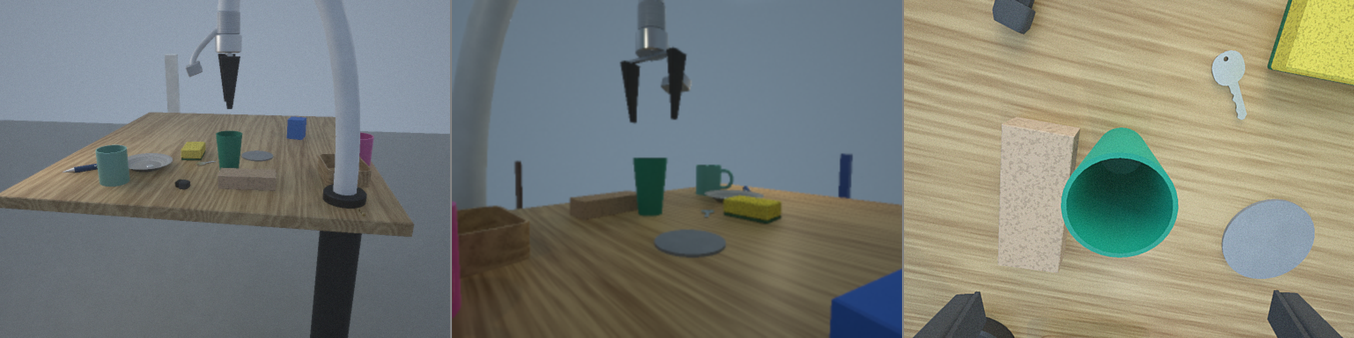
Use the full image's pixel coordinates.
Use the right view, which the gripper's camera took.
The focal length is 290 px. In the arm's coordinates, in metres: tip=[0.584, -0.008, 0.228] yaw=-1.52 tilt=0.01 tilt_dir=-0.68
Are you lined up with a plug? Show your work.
Plug: pixel (1014, 14)
Going straight down, the gripper lands at: (1125, 151)
Offset right in the image ≈ -0.080 m
Offset up in the image ≈ 0.107 m
Image right, in the arm's axes = (cos(yaw), sin(yaw)) = (cos(-1.52), sin(-1.52)) = (0.051, -0.999)
Image up, in the arm's axes = (-sin(yaw), cos(yaw)) = (0.999, 0.051)
Move = offset right · image right + offset up · image up = -0.080 · (0.051, -0.999) + 0.107 · (0.999, 0.051) = (0.103, 0.085) m
New position = tip + move = (0.584, -0.008) + (0.103, 0.085) = (0.687, 0.077) m
Length of the move = √(0.103² + 0.085²) = 0.134 m
Lined up (within 0.02 m)? 0.134 ≥ 0.02, so no
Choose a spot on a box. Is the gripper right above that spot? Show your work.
Box: pixel (1034, 192)
Going straight down, the gripper lands at: (1125, 151)
Offset right in the image ≈ -0.076 m
Offset up in the image ≈ -0.026 m
Image right, in the arm's axes = (cos(yaw), sin(yaw)) = (cos(-1.52), sin(-1.52)) = (0.051, -0.999)
Image up, in the arm's axes = (-sin(yaw), cos(yaw)) = (0.999, 0.051)
Move = offset right · image right + offset up · image up = -0.076 · (0.051, -0.999) + (-0.026) · (0.999, 0.051) = (-0.030, 0.075) m
New position = tip + move = (0.584, -0.008) + (-0.030, 0.075) = (0.554, 0.067) m
Length of the move = √((-0.030)² + 0.075²) = 0.081 m
Lined up (within 0.02 m)? 0.081 ≥ 0.02, so no
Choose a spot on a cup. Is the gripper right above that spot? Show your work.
Cup: pixel (1120, 197)
Going straight down, the gripper lands at: (1125, 151)
Offset right in the image ≈ -0.005 m
Offset up in the image ≈ -0.026 m
Image right, in the arm's axes = (cos(yaw), sin(yaw)) = (cos(-1.52), sin(-1.52)) = (0.051, -0.999)
Image up, in the arm's axes = (-sin(yaw), cos(yaw)) = (0.999, 0.051)
Move = offset right · image right + offset up · image up = -0.005 · (0.051, -0.999) + (-0.026) · (0.999, 0.051) = (-0.026, 0.004) m
New position = tip + move = (0.584, -0.008) + (-0.026, 0.004) = (0.558, -0.004) m
Length of the move = √((-0.026)² + 0.004²) = 0.026 m
Lined up (within 0.02 m)? 0.026 ≥ 0.02, so no
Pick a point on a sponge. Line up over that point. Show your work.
Sponge: pixel (1316, 40)
Going straight down, the gripper lands at: (1125, 151)
Offset right in the image ≈ 0.134 m
Offset up in the image ≈ 0.089 m
Image right, in the arm's axes = (cos(yaw), sin(yaw)) = (cos(-1.52), sin(-1.52)) = (0.051, -0.999)
Image up, in the arm's axes = (-sin(yaw), cos(yaw)) = (0.999, 0.051)
Move = offset right · image right + offset up · image up = 0.134 · (0.051, -0.999) + 0.089 · (0.999, 0.051) = (0.096, -0.129) m
New position = tip + move = (0.584, -0.008) + (0.096, -0.129) = (0.680, -0.137) m
Length of the move = √(0.096² + (-0.129)²) = 0.161 m
Lined up before moving (within 0.02 m)? 0.161 ≥ 0.02, so no
